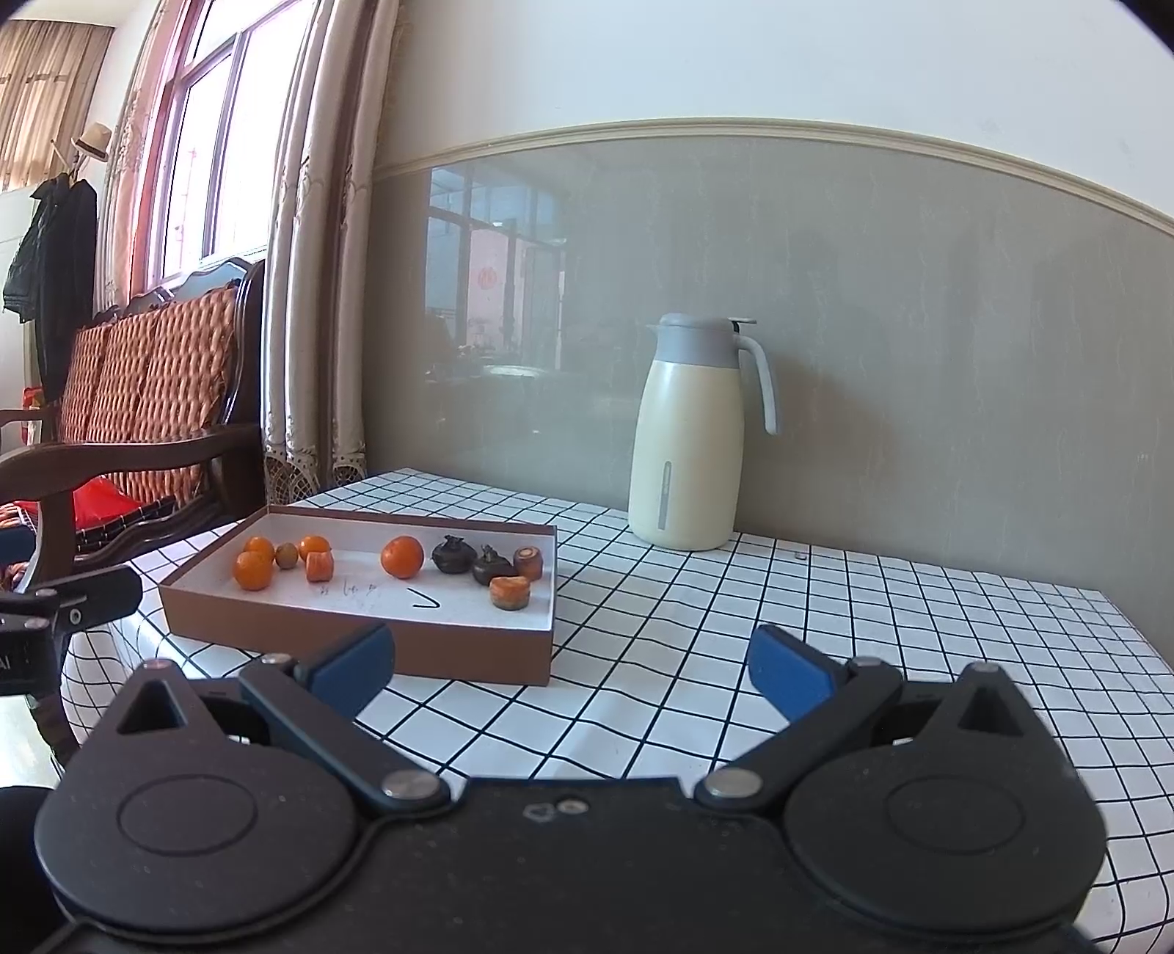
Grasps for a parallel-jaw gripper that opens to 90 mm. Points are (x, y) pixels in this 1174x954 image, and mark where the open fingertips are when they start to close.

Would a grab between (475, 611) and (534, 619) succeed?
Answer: No

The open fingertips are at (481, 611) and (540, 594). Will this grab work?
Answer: Yes

